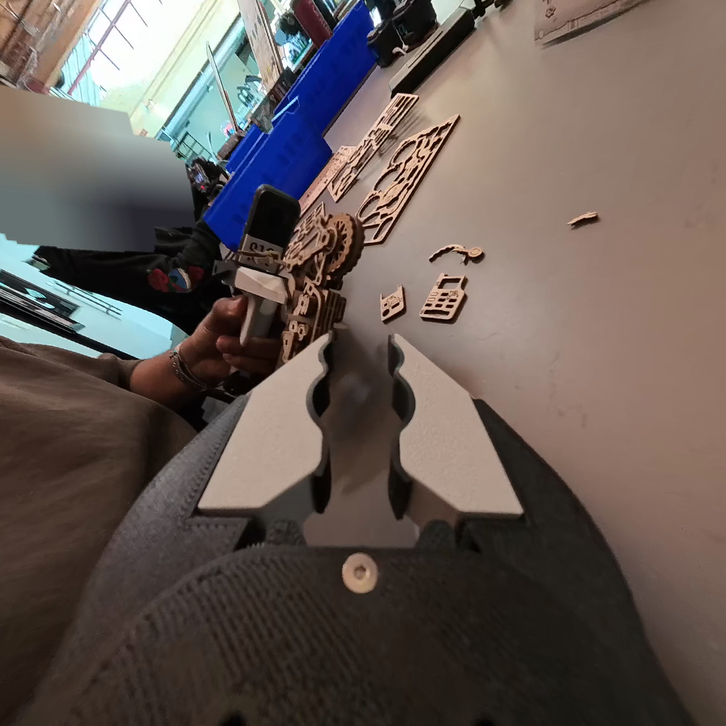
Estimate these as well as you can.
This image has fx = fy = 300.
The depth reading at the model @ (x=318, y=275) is 17.5 centimeters.
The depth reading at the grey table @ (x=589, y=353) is 13.4 centimeters.
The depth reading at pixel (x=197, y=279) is 102.6 centimeters.
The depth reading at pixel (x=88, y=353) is 212.5 centimeters.
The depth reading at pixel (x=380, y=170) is 40.0 centimeters.
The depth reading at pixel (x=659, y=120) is 16.5 centimeters.
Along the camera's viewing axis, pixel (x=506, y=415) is 14.6 centimeters out.
